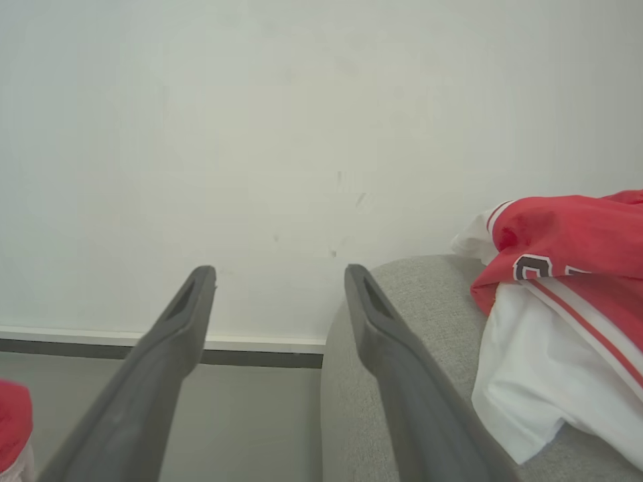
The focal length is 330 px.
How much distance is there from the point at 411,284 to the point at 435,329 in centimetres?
6.4

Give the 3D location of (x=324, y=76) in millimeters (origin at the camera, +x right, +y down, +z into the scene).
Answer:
(2, -199, 411)

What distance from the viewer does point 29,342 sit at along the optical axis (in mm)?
573

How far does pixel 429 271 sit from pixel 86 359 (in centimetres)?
65.5

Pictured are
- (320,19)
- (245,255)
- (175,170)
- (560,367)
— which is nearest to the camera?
(560,367)

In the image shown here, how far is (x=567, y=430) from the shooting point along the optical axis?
0.566ft

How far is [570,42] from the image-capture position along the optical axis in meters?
0.40

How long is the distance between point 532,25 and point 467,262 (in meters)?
0.29

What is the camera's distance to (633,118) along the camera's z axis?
44.2cm

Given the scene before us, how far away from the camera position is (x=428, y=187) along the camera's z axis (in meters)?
0.47

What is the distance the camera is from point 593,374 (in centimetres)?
17.2

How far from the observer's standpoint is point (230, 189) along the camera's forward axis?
0.46m

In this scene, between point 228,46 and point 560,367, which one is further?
point 228,46

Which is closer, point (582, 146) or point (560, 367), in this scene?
point (560, 367)

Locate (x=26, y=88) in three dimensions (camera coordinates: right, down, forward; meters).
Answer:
(-0.389, -0.204, 0.395)

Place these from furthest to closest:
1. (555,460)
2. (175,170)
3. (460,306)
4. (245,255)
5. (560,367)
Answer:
1. (245,255)
2. (175,170)
3. (460,306)
4. (560,367)
5. (555,460)

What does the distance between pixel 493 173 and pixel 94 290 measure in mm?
663

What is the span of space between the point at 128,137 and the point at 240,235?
0.669ft

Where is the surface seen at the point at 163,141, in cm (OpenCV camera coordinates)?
(-21.7, -13.6, 43.3)

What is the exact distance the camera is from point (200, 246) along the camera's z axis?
50.0cm

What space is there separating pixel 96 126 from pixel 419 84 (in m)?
0.42

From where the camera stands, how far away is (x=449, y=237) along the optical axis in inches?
20.02

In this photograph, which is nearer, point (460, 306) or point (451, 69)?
point (460, 306)
